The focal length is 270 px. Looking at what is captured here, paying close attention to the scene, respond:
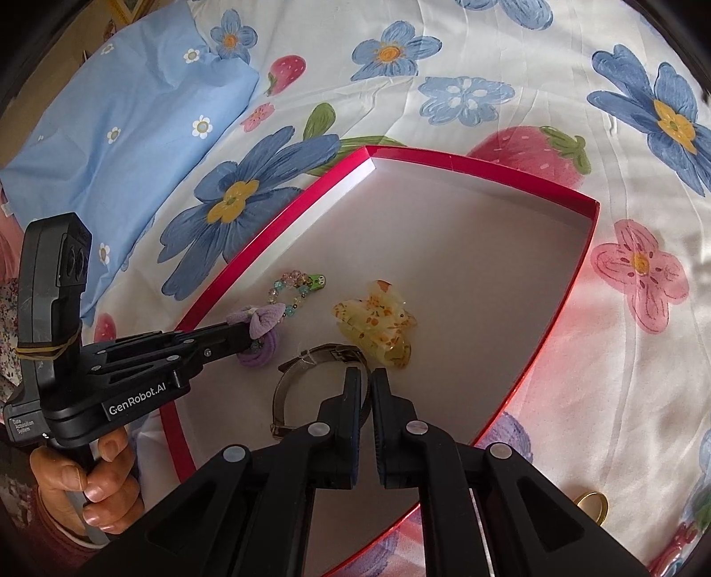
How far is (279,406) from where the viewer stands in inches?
5.81

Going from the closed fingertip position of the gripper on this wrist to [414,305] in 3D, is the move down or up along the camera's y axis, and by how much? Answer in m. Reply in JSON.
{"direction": "up", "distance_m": 0.036}

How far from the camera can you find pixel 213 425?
0.526 feet

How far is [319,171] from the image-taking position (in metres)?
0.258

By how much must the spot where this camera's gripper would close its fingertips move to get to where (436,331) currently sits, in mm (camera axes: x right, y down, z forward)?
(39, -22, 11)

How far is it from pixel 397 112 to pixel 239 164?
9.54 inches

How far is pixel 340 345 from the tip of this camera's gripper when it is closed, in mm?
28

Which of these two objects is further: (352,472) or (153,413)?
(153,413)

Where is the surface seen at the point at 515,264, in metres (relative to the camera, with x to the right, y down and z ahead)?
(0.089, -0.023, 0.138)

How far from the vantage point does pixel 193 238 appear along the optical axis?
30.1 centimetres

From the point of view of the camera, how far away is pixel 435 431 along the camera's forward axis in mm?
74

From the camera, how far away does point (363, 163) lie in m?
0.241

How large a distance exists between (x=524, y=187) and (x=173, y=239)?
417 mm

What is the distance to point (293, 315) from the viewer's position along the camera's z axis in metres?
0.186

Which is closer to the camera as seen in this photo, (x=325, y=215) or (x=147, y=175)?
(x=325, y=215)

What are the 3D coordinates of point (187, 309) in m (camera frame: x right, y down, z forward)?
(-0.172, 0.005, 0.232)

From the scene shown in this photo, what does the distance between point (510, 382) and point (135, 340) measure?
0.746ft

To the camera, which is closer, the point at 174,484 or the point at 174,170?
the point at 174,484

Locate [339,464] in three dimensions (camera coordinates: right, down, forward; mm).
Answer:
(-6, 44, 66)

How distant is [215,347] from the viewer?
0.145 metres

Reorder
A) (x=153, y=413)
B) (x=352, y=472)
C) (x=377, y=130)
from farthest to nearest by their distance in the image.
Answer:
(x=377, y=130) > (x=153, y=413) > (x=352, y=472)

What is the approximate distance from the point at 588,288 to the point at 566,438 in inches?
3.28

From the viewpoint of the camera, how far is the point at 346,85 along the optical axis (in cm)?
31.4

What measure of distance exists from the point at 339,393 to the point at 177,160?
539 millimetres

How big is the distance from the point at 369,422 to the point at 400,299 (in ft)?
0.206

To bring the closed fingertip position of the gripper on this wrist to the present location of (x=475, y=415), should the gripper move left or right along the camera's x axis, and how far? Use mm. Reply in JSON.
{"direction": "right", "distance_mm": 51}

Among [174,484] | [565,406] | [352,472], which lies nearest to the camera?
[352,472]
